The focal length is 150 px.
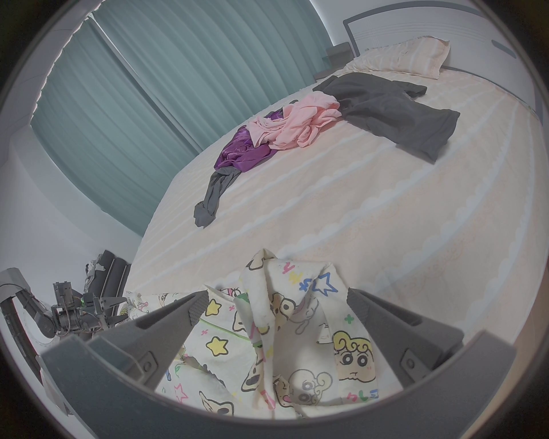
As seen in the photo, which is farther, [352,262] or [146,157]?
[146,157]

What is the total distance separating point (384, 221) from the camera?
137 mm

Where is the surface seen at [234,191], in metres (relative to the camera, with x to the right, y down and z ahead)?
(-0.094, -0.067, 0.343)

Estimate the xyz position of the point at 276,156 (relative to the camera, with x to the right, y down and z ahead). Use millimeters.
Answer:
(5, -154, 344)

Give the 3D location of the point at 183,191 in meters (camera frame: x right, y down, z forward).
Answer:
(-0.431, -0.138, 0.632)

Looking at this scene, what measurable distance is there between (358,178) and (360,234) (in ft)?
0.293

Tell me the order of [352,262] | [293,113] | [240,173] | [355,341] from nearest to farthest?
[355,341] → [352,262] → [293,113] → [240,173]

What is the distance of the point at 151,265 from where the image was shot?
36.5 centimetres

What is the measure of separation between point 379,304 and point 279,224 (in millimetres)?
162

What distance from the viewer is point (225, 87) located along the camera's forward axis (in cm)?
101.0

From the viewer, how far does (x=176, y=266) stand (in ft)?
0.942

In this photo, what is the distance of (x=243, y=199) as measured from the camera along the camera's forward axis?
301 mm

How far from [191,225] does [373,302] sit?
0.401m

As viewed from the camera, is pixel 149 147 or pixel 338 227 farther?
pixel 149 147

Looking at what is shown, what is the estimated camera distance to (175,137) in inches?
46.08

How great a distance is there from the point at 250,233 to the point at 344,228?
0.140 m

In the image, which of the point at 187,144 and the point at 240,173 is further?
the point at 187,144

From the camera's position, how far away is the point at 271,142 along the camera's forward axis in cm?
36.2

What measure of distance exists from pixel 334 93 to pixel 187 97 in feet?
4.519

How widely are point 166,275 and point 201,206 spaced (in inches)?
7.36

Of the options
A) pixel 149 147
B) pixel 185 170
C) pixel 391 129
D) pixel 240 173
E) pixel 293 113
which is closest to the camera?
pixel 391 129

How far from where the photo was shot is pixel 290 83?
3.643 feet

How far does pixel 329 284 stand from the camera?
11.8 cm
